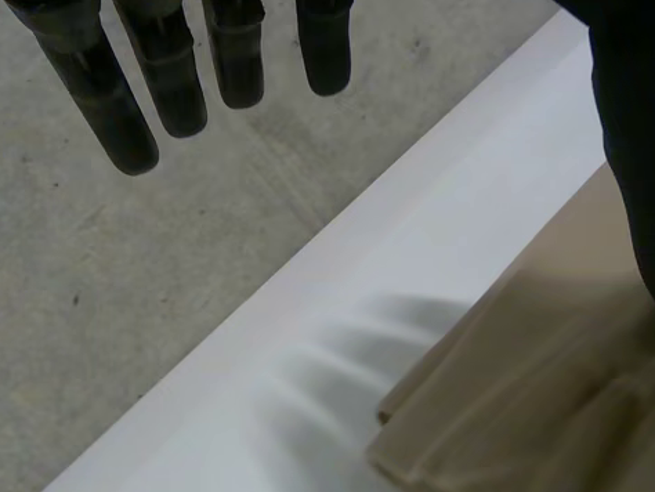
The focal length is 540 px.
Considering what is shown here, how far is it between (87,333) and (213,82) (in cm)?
25.0

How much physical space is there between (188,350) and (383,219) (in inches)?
8.34

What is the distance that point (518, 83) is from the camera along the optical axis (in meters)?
0.498

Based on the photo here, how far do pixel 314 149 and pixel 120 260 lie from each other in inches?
8.23

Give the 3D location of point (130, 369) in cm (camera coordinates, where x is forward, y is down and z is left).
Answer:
(47.2, 10.9, 17.2)

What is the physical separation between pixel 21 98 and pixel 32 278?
0.147 meters

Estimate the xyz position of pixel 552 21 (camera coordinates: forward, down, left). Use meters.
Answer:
(0.631, -0.259, -0.259)

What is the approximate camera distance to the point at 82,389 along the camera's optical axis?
1.501ft

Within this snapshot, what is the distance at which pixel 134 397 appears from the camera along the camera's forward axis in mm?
471

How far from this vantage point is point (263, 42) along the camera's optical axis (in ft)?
1.718

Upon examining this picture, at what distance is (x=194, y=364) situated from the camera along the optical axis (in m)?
0.453

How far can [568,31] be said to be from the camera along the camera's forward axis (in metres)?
0.541

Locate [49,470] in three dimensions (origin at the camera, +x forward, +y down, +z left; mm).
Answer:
(445, 188, 233)

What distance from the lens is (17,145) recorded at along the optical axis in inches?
17.54

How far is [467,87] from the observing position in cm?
60.4

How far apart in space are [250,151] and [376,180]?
0.128 m

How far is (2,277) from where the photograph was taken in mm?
439

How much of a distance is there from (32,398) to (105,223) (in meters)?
0.157
